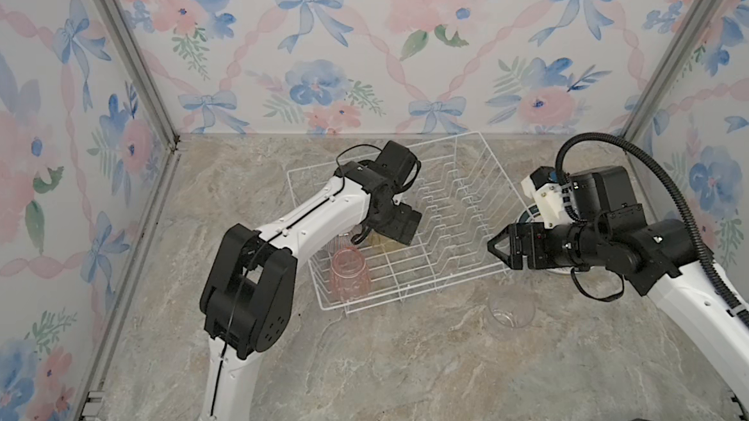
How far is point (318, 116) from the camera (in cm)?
122.4
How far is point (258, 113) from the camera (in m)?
1.210
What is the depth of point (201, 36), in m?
1.044
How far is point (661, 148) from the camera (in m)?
1.157
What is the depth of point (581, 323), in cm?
91.8
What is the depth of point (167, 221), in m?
1.066
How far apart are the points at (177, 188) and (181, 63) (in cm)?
28.8
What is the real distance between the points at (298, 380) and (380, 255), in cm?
28.7
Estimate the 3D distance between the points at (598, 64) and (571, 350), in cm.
64.1
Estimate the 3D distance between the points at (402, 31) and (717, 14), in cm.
63.2
